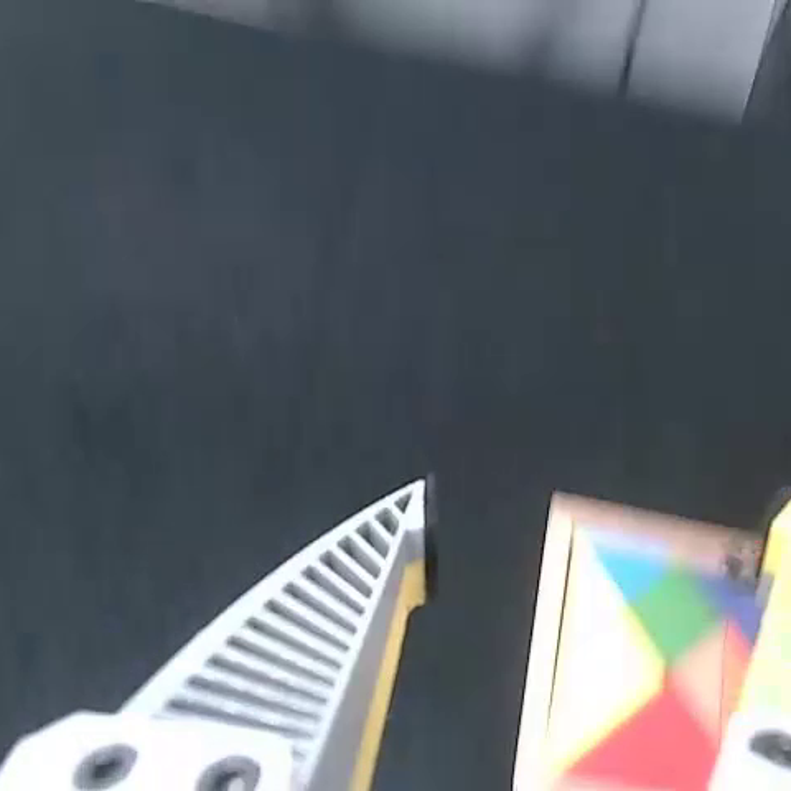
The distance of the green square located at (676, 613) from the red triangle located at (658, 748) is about 6.0 cm.
